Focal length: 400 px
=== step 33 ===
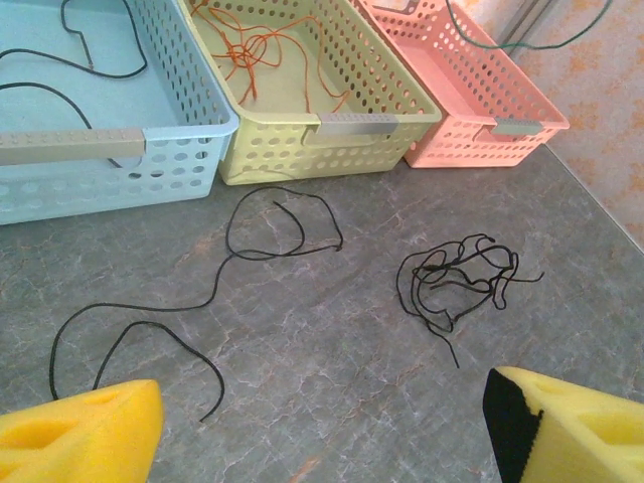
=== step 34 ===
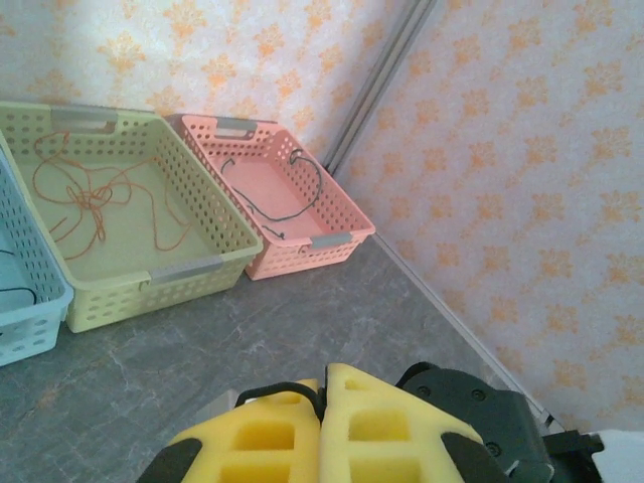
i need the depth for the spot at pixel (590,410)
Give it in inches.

25 inches

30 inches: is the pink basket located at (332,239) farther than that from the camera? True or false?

false

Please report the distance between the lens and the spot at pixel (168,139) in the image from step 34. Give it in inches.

23 inches

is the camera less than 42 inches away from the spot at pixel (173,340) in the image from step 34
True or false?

true

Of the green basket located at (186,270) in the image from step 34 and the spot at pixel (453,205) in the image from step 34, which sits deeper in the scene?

the spot at pixel (453,205) in the image from step 34

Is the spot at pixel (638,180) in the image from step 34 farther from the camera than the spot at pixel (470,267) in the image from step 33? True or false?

true

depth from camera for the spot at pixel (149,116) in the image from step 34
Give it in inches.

22 inches

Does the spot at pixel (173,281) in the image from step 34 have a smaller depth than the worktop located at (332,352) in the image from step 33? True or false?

false

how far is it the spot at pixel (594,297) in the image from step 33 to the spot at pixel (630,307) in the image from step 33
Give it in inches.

2 inches

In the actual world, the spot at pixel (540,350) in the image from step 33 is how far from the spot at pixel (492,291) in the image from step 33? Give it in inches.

3 inches

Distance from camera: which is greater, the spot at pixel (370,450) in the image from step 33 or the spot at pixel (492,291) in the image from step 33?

the spot at pixel (492,291) in the image from step 33

